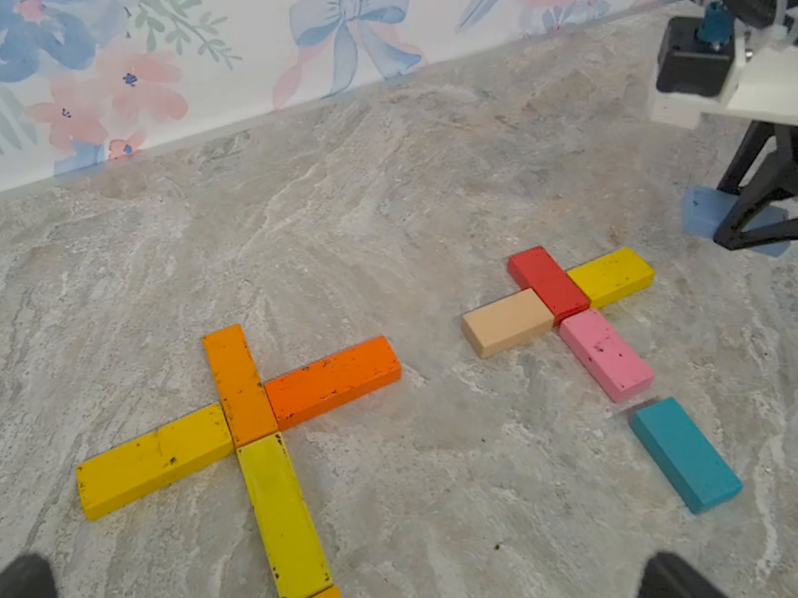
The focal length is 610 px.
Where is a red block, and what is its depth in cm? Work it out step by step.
Location: (535, 270)
Edge pixels: (519, 253), (575, 313)
Apparent size = √((575 − 519)² + (313 − 253)²) = 82 px
Actual size ≈ 6.0 cm
Depth = focal length × actual size / apparent size = 610 × 6.0 / 82 = 44.6 cm
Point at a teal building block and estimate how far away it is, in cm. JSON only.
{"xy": [667, 432], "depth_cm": 36.9}
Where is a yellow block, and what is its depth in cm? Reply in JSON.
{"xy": [161, 458], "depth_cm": 36.5}
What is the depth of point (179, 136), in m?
0.64
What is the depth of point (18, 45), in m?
0.53
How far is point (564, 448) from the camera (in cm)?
37.8
